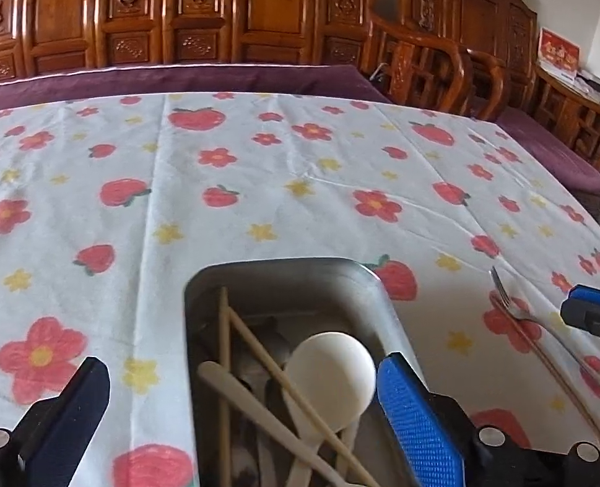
- direct distance the point at <145, 401>–the tabletop located at <245, 182>: 0.25 metres
- camera range to the point at <122, 158>: 0.40 metres
- camera range to the metal tray located at <374, 281>: 0.24 metres
